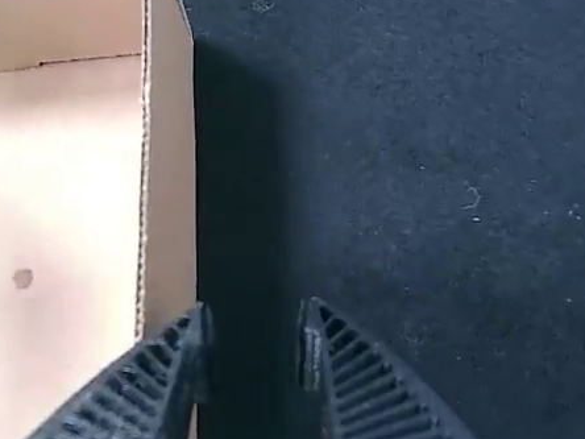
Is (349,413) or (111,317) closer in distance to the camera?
(349,413)

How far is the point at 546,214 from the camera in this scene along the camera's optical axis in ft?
0.54

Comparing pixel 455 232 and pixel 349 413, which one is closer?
pixel 349 413

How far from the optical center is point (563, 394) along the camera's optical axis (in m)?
0.15

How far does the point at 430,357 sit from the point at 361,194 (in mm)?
48

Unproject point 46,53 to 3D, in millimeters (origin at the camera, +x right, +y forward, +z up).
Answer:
(-76, 184, 51)

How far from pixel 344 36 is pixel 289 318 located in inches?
3.47

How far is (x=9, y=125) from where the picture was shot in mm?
187

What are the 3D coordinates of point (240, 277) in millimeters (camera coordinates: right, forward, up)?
(-15, 167, -16)

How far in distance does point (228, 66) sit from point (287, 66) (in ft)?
0.06

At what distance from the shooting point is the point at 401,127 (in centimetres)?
17.6

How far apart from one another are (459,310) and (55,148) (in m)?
0.13

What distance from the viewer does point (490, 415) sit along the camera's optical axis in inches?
5.88

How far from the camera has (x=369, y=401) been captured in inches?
4.03

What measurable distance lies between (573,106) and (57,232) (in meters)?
0.15

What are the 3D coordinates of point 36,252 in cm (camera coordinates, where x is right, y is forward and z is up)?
(-7.6, 17.4, -1.0)

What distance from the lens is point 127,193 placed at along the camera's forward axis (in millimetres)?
177

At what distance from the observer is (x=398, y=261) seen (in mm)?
164

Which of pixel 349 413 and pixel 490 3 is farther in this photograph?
pixel 490 3

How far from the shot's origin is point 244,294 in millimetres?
165

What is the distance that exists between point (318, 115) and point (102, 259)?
3.01 inches
